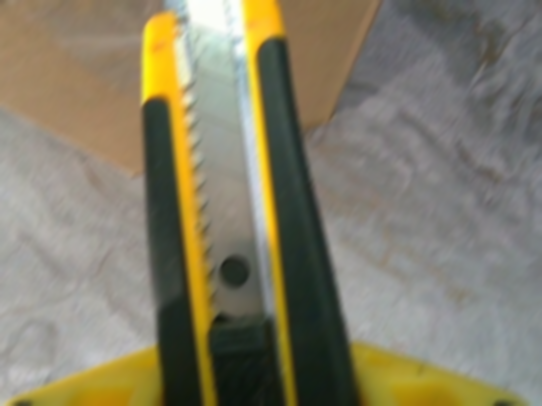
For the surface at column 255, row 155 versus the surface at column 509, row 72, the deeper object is the surface at column 509, row 72.
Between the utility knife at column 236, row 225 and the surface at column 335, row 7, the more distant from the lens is the surface at column 335, row 7.
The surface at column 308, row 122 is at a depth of 244 mm.
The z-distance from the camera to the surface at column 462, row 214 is 247 mm.
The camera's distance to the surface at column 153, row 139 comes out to 75 mm.
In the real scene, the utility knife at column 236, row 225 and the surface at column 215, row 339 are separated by 21 mm, point to point.
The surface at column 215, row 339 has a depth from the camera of 69 mm.
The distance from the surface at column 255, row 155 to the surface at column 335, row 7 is 87 mm.
